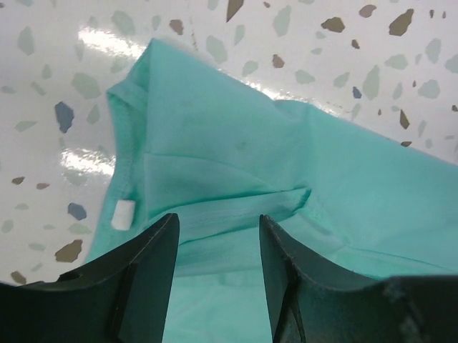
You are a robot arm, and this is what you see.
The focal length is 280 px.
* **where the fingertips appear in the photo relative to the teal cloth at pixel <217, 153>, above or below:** below
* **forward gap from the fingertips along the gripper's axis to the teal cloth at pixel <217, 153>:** 6.1 cm
